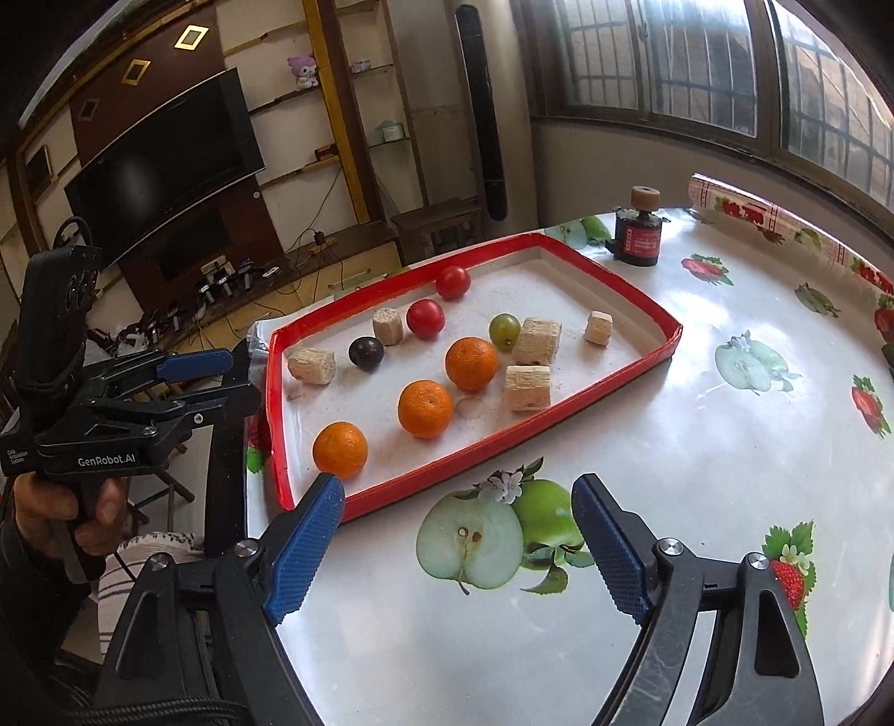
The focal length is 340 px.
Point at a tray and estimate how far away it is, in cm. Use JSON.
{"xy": [523, 276], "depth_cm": 33.7}
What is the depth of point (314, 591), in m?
0.156
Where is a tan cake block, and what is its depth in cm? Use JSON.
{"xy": [526, 391], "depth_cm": 20.9}
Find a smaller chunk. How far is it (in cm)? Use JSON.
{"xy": [386, 319], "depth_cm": 27.5}
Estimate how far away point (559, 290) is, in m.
0.311
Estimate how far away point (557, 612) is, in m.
0.135
